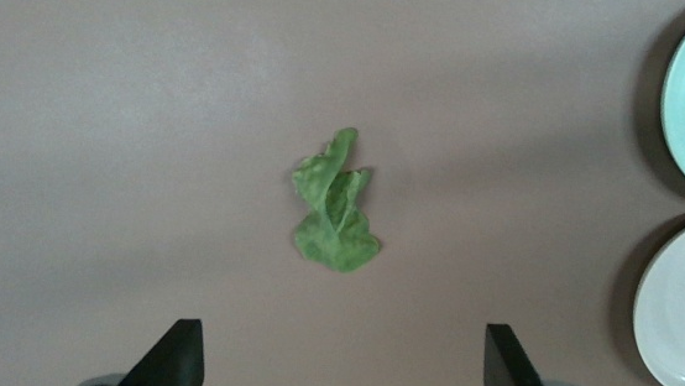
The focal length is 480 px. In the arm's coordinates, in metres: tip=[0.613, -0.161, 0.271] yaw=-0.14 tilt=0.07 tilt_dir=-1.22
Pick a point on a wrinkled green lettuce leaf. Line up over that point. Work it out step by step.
Wrinkled green lettuce leaf: at (334, 238)
Spot straight below the gripper: (353, 197)
Gap right in the picture ≈ -0.017 m
Gap up in the picture ≈ -0.032 m
Picture right, in the arm's axes = (cos(yaw), sin(yaw)) = (cos(-0.14), sin(-0.14)) = (0.990, -0.140)
Picture up, in the arm's axes = (-sin(yaw), cos(yaw)) = (0.140, 0.990)
Move = gap right × picture right + gap up × picture up = -0.017 × (0.990, -0.140) + (-0.032) × (0.140, 0.990) = (-0.021, -0.029) m
Target = tip + move = (0.613, -0.161) + (-0.021, -0.029) = (0.592, -0.190) m
Length of the move = √((-0.021)² + (-0.029)²) = 0.036 m
Lined up already (within 0.02 m)? 0.036 ≥ 0.02, so no
